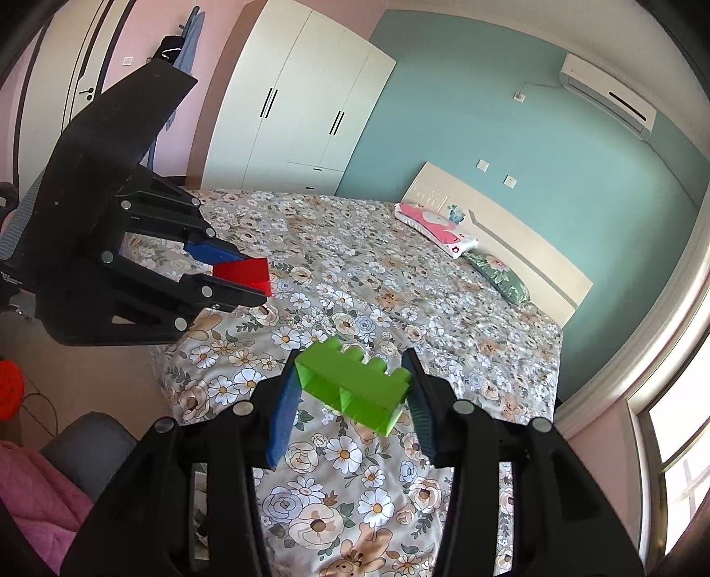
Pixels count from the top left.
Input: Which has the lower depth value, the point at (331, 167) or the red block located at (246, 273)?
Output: The red block located at (246, 273)
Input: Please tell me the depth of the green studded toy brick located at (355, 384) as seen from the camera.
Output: Roughly 0.094 m
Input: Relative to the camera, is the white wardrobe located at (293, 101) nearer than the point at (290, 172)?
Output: Yes
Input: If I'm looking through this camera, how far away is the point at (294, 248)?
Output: Roughly 1.032 m
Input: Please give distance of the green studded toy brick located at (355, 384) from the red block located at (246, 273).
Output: Roughly 0.115 m
